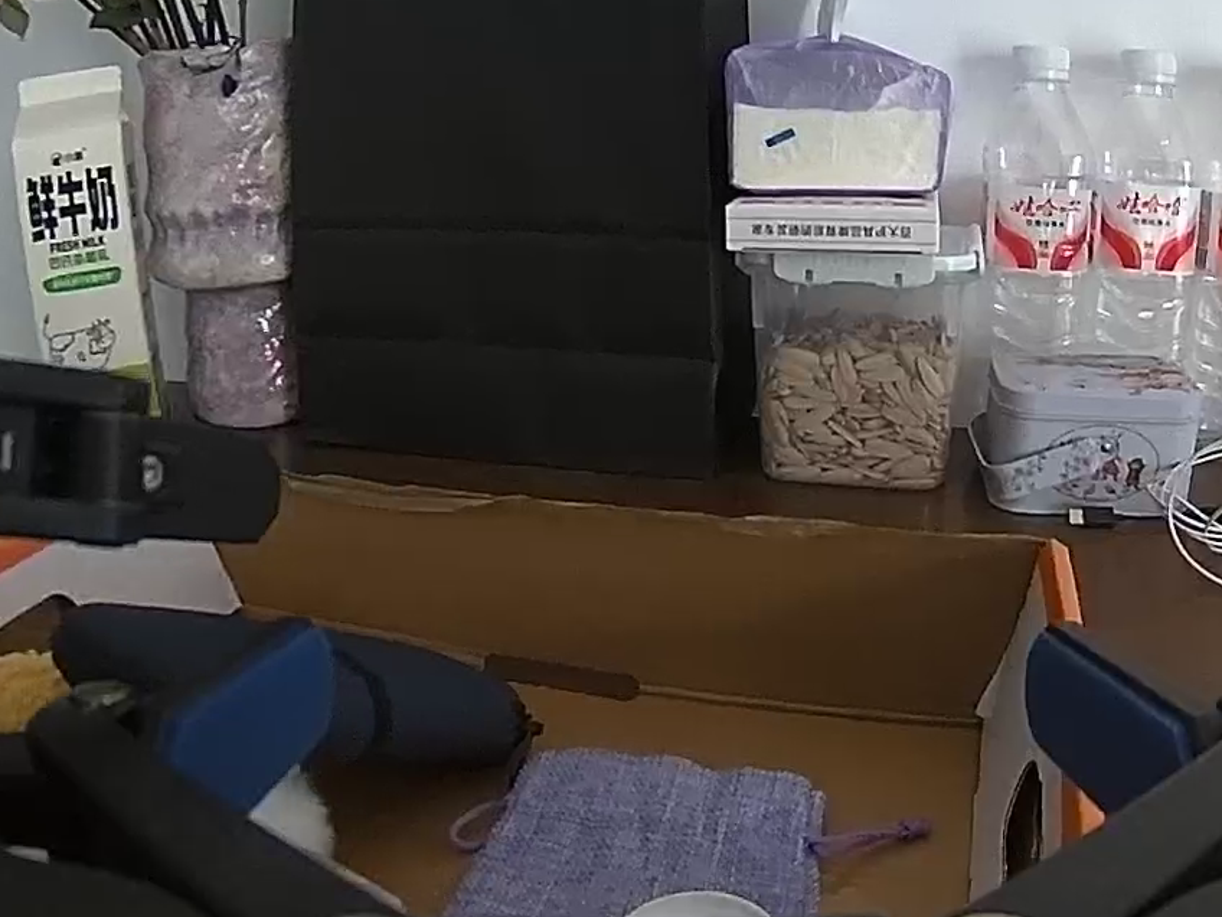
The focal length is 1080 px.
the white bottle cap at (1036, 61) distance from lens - 55 cm
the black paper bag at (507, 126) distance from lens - 55 cm
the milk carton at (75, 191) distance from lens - 57 cm
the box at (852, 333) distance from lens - 53 cm
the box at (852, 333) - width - 10 cm
